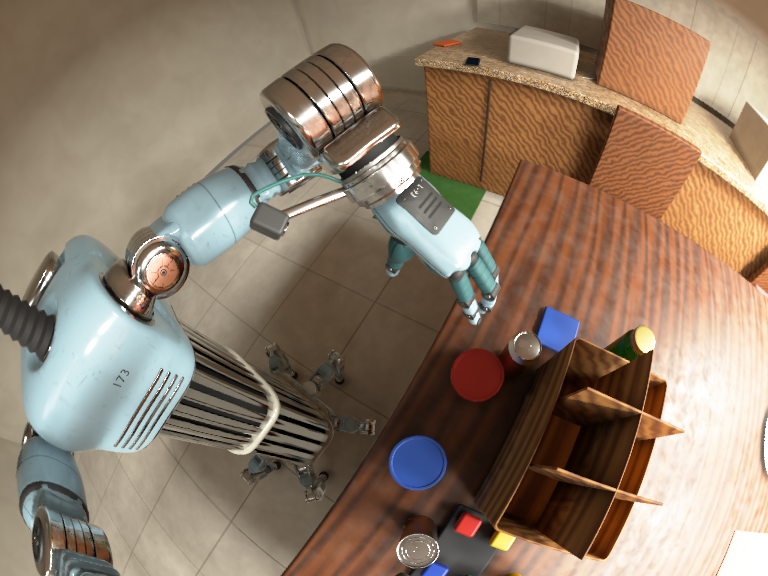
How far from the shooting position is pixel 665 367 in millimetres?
496

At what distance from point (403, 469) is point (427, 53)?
1910 millimetres

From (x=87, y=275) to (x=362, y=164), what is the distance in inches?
16.28

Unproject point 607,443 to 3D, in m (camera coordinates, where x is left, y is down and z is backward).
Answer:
(-0.323, 0.225, -0.299)

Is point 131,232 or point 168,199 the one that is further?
point 168,199

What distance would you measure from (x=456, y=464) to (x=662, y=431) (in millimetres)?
388

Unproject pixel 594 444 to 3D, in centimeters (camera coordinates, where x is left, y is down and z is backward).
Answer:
(-32.9, 24.5, -33.4)

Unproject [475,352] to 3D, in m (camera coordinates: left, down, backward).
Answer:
(-0.179, 0.126, -0.549)

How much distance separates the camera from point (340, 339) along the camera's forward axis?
1.541 meters

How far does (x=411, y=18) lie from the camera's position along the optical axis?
208.5cm

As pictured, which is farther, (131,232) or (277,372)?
(131,232)

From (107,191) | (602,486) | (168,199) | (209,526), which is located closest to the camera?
(602,486)

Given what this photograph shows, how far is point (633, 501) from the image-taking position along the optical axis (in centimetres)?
24.3

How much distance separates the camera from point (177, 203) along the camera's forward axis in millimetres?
344

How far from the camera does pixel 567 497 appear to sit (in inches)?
12.34

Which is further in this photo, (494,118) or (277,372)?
(494,118)

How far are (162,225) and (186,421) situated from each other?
42.6cm

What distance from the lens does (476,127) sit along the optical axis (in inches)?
60.95

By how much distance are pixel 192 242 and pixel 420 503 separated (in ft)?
2.002

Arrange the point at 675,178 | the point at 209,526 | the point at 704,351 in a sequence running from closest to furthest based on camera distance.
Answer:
the point at 704,351 < the point at 675,178 < the point at 209,526

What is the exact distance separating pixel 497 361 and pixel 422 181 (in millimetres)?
434

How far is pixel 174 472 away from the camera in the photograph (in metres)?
1.224

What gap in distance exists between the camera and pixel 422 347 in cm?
145.8
